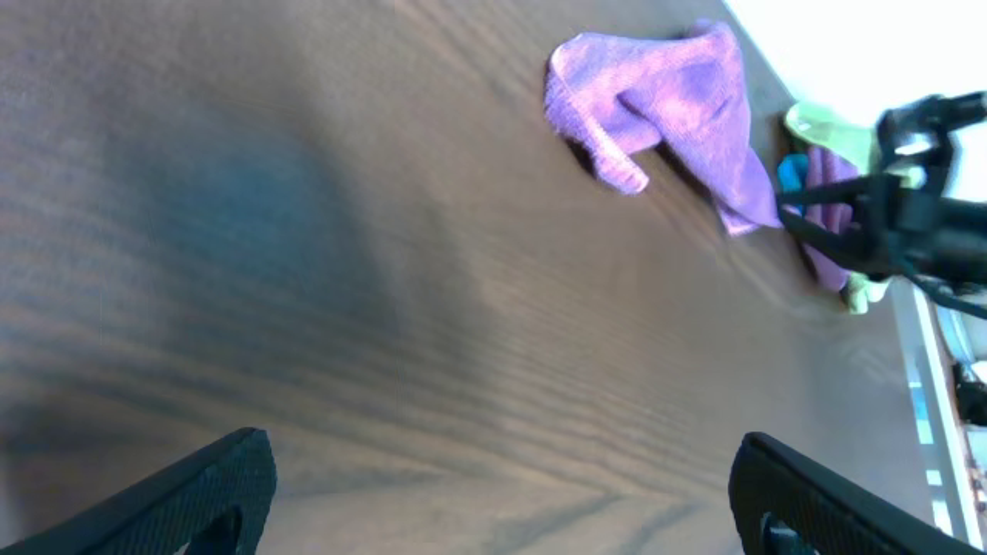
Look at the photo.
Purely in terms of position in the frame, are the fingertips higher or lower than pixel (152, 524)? higher
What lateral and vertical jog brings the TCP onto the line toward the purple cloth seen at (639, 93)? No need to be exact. 0.09 meters to the right and 0.04 meters up
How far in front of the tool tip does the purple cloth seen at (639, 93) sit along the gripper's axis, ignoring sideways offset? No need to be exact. about 0.26 meters
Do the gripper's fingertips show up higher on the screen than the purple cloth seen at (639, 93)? no
